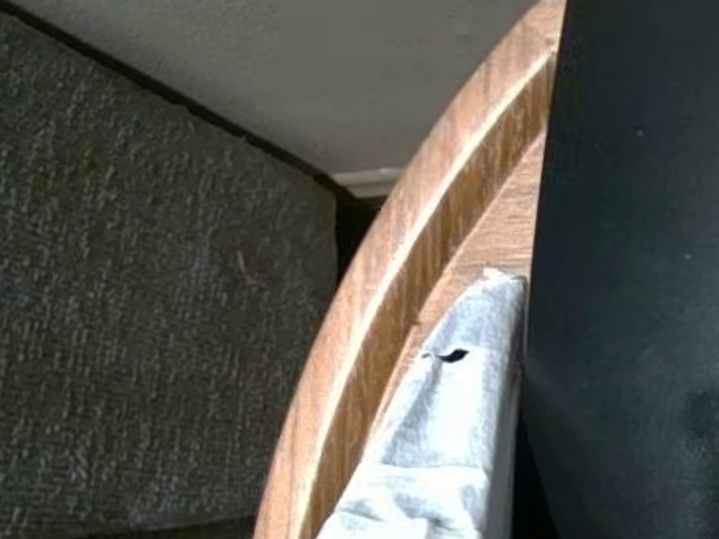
(1) Estimate the distance from the camera to the spot at <128, 212>. (in mm) No need to be exact. Say it as you would aloud.
Solution: six hundred eight millimetres
(2) In three-dimensional space, how far apart are the spot at <32, 315> and the spot at <215, 356> (mm)? No need to be exact. Say it as you would aloud.
Solution: one hundred forty-five millimetres
(3) What distance is the spot at <46, 490> from the camera at (mm)? No need to be exact. Say it as you would aloud.
Solution: five hundred thirty-seven millimetres
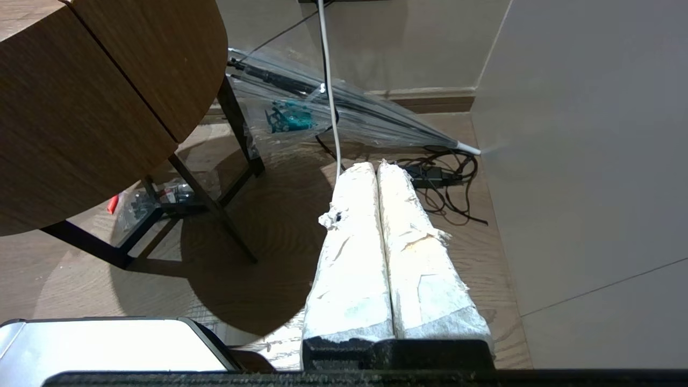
(4) Estimate the distance from the camera to the spot at <406, 44>. (in mm) No need to be exact. Say it as you would aloud.
Solution: six hundred ninety-seven millimetres
(5) In three-dimensional space, how far apart are the spot at <52, 344> and the spot at <406, 44> (mm)? No need to be exact. Say it as you would aloud.
Solution: seven hundred fifty-three millimetres
(6) What distance is the spot at <85, 162> from the camera at (mm)? No need to be exact. Say it as you would aloud.
Solution: two hundred eighty-six millimetres
